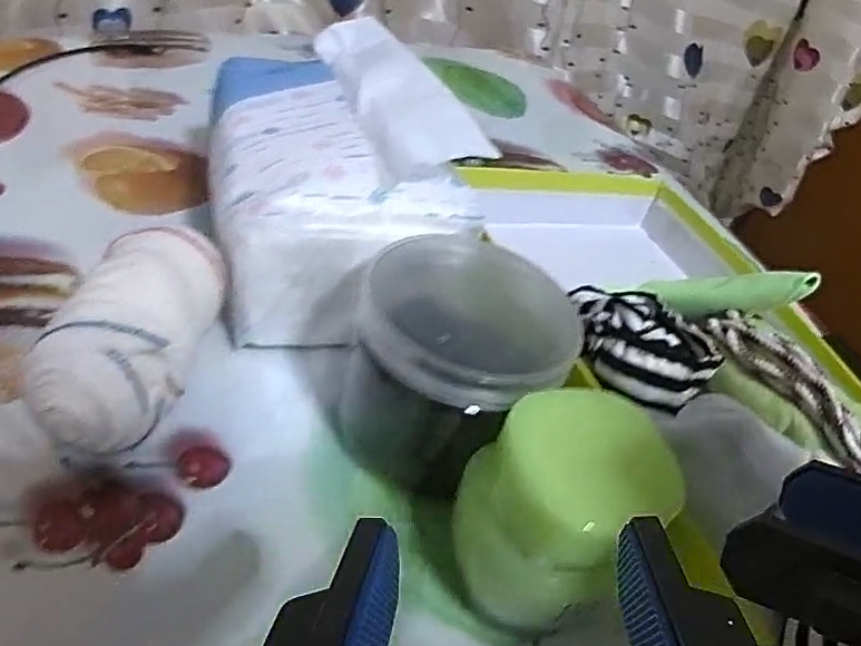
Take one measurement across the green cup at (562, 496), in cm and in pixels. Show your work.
Real size: about 7.2 cm
Edge pixels: (467, 595), (644, 412)
Apparent size = sqrt((644 - 467)^2 + (595 - 412)^2) = 255 px
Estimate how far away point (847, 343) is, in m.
1.027
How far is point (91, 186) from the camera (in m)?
0.279
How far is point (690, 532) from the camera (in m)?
0.202
